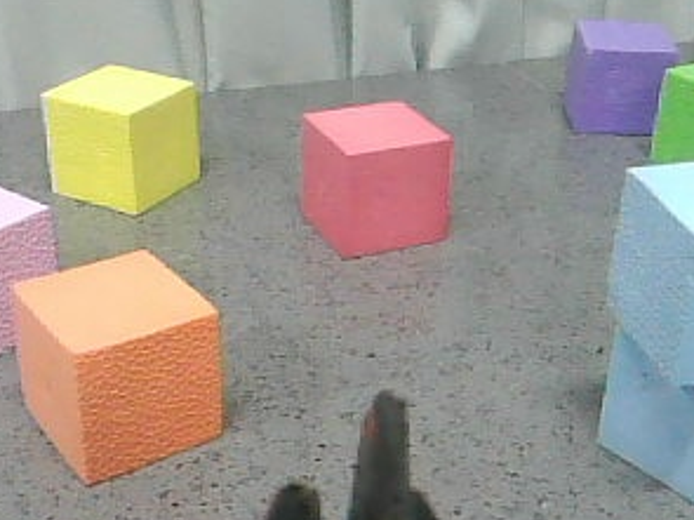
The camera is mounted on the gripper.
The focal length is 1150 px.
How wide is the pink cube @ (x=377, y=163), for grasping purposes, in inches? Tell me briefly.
Approximately 3.1 in.
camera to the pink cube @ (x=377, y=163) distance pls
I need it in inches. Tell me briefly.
Approximately 23.1 in.
